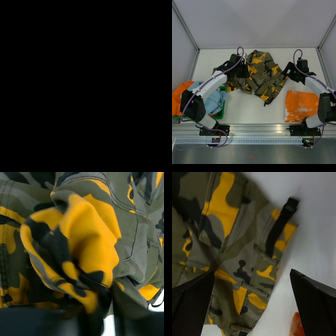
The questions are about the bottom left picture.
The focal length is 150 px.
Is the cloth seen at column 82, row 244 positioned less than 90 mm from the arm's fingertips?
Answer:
yes
